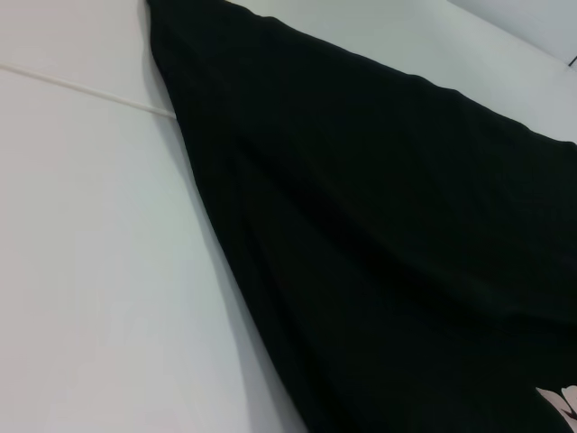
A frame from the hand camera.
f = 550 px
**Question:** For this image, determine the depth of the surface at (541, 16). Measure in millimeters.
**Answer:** roughly 1003 millimeters

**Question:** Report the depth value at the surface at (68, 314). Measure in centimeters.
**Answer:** roughly 19.3 centimeters

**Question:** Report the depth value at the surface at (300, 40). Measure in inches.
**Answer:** roughly 17.7 inches

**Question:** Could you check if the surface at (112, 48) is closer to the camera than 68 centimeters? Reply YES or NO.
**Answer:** YES

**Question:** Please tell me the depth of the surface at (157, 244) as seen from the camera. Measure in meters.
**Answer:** roughly 0.235 meters

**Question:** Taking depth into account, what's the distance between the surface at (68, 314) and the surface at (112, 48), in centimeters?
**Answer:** roughly 19.0 centimeters

